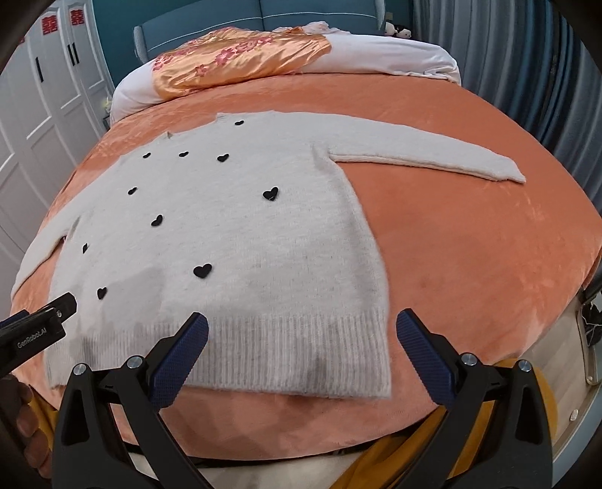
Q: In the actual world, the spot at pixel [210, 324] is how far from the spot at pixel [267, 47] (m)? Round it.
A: 0.94m.
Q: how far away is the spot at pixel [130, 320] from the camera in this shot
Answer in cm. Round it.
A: 19cm.
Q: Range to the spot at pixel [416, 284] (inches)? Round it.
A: 8in.
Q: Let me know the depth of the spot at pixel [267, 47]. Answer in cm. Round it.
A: 64cm.
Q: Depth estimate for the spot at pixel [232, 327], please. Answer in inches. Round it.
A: 7in.
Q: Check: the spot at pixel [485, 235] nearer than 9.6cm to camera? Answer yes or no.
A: No.
